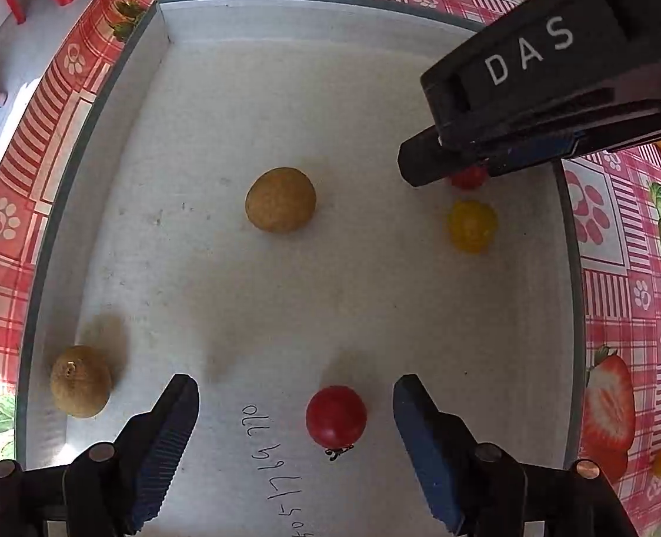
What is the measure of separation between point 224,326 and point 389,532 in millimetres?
107

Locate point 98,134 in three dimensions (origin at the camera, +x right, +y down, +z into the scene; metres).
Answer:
(-0.100, -0.061, 0.128)

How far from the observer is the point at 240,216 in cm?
14.6

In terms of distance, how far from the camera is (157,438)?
7.5 centimetres

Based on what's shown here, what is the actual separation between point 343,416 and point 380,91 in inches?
6.07

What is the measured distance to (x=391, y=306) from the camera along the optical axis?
14.1cm

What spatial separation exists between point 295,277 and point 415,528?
0.377 ft

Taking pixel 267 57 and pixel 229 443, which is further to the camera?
pixel 267 57

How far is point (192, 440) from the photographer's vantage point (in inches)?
4.69

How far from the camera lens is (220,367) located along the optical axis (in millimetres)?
128

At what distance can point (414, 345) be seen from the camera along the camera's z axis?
13.7 cm

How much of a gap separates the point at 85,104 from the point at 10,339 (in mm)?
122

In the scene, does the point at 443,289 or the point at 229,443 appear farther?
the point at 443,289

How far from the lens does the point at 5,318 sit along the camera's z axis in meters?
0.105

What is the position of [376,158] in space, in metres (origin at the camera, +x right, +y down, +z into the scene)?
(0.021, -0.050, 0.159)

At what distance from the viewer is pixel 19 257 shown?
113 millimetres

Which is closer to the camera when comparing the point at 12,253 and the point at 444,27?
the point at 12,253

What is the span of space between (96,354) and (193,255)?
56mm

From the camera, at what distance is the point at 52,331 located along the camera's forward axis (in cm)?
10.8

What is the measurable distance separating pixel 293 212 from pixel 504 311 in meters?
0.098

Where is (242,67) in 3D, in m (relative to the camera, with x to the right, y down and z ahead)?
(-0.045, -0.110, 0.171)
